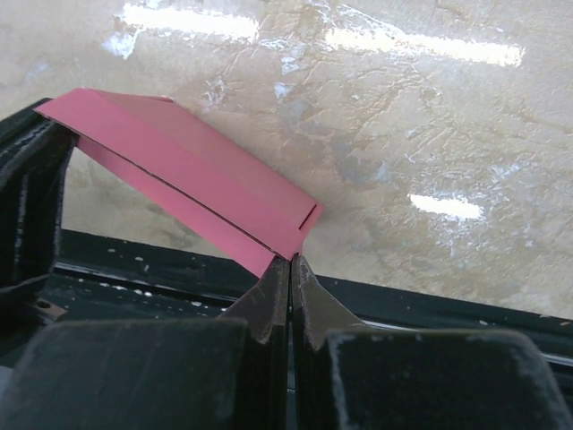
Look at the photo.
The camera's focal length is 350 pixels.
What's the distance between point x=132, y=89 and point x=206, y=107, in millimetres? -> 54 millimetres
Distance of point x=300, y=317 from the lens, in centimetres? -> 8.2 centimetres
